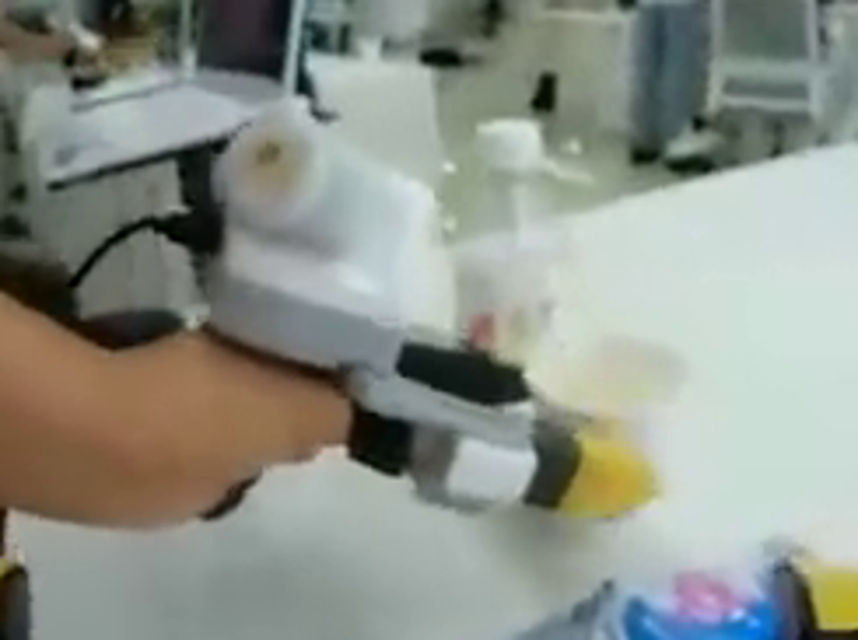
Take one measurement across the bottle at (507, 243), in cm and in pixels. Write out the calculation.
True size ≈ 5.3 cm
Endpoints: (460, 243), (565, 243)
Size in the image = 565 - 460 = 105 px
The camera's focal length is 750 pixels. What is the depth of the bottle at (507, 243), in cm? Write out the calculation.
Depth = focal length × true size / size in the image = 750 × 5.3 / 105 = 37.9 cm
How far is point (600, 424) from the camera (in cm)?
28.8
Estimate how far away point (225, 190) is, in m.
0.227
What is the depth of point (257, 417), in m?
0.231
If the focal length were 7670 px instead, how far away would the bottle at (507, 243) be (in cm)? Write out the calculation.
Depth = focal length × true size / size in the image = 7670 × 5.3 / 105 = 387.2 cm
